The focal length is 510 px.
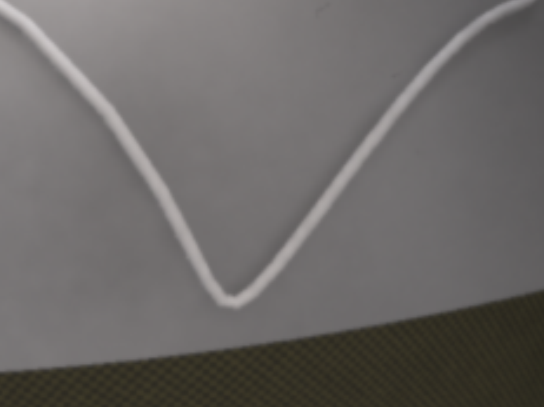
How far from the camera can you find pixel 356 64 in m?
0.179

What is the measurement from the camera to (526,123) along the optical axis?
0.214 meters

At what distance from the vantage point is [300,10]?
0.548 ft

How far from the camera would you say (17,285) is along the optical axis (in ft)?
0.521

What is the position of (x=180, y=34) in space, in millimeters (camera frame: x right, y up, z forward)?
(-27, 55, 156)

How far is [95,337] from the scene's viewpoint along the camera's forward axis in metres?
0.174

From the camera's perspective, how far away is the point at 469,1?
0.188m

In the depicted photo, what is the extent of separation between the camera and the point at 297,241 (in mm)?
184

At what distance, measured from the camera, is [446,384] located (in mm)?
1367

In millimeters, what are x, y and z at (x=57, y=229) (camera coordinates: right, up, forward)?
(-72, -8, 159)

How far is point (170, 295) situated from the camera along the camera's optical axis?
17.9 centimetres

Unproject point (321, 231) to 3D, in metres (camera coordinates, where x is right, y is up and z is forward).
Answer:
(0.019, -0.010, 0.192)
